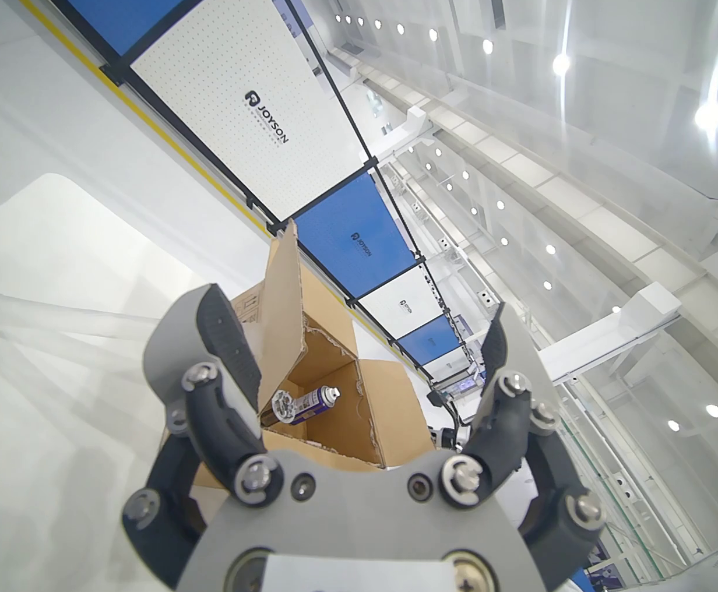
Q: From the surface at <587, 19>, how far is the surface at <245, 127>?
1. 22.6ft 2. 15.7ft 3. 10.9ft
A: 2.
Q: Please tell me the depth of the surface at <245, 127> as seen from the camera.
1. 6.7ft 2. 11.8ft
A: 1.
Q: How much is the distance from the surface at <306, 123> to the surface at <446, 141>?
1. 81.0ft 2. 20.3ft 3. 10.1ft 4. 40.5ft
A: 2.
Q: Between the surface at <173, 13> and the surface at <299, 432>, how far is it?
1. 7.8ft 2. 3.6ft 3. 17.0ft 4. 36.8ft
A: 1.
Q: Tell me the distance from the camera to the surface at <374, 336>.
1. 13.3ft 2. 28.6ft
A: 1.
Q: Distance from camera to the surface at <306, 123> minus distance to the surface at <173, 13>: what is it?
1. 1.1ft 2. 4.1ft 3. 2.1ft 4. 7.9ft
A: 3.
